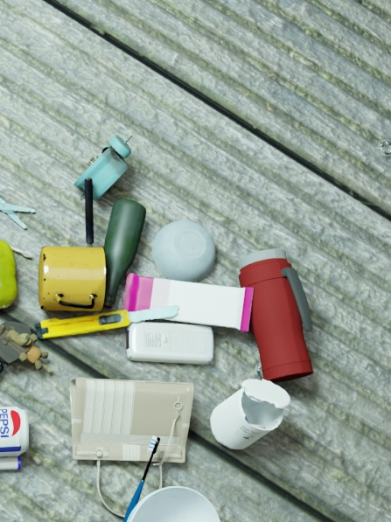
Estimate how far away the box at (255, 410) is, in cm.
117.5
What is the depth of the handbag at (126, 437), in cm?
117.6
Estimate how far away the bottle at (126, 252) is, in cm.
125.2
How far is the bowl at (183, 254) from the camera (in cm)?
128.5
